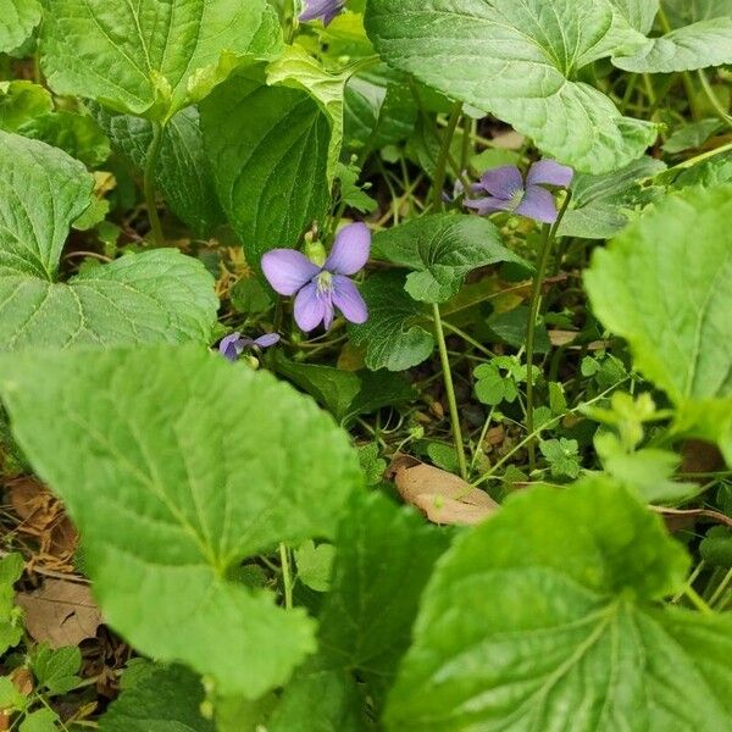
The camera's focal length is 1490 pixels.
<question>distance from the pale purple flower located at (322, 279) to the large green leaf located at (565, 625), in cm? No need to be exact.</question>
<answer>13cm</answer>
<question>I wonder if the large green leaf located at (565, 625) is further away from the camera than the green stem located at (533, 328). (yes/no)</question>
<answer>No</answer>
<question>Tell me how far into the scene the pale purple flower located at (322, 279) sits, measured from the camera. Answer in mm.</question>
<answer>391mm</answer>
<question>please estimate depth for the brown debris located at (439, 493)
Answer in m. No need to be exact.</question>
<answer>0.37m</answer>
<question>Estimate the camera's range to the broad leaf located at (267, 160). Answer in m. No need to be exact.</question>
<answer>0.40m</answer>
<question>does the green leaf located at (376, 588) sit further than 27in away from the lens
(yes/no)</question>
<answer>No</answer>
